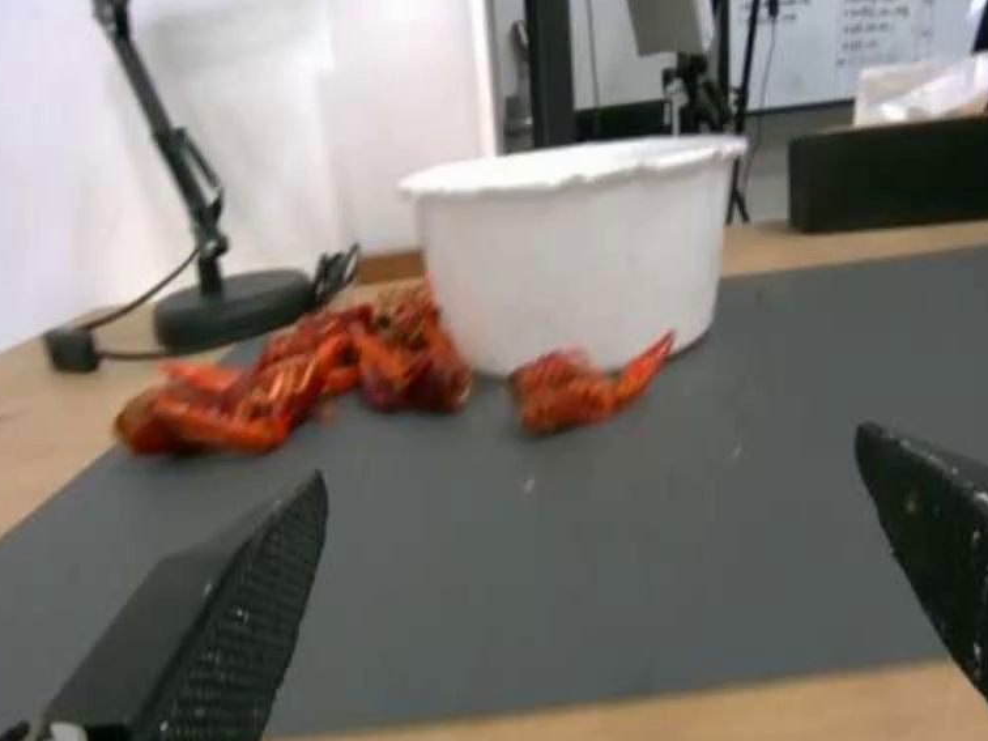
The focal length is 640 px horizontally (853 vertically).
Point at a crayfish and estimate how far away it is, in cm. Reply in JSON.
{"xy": [388, 349], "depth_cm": 40.3}
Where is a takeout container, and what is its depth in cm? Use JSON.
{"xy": [584, 247], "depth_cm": 33.6}
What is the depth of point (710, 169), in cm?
35.0
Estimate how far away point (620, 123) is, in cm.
246.9
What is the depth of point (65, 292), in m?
0.76
